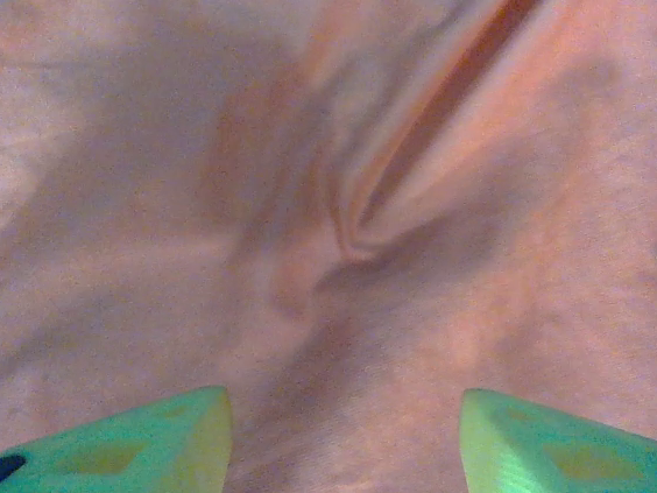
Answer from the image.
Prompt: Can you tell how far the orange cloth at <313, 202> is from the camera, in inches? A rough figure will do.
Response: 7 inches

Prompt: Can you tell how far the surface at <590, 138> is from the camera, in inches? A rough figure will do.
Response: 7 inches

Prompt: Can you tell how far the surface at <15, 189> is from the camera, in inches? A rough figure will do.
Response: 7 inches

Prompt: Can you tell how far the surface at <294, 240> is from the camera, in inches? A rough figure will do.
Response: 7 inches

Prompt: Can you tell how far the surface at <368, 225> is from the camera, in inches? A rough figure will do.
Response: 7 inches

